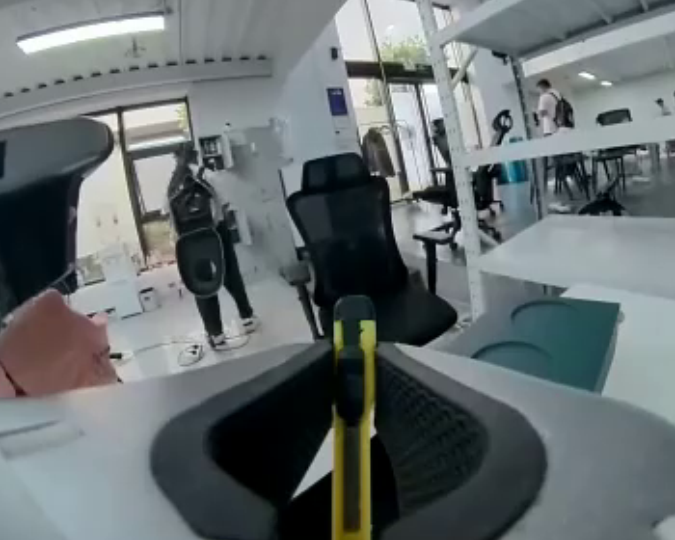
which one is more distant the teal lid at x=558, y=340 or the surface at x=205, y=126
surface at x=205, y=126
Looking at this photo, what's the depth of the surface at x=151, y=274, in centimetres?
321
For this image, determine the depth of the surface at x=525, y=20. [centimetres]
56
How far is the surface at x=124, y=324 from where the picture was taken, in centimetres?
282
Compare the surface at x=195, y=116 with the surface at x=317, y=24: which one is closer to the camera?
surface at x=317, y=24
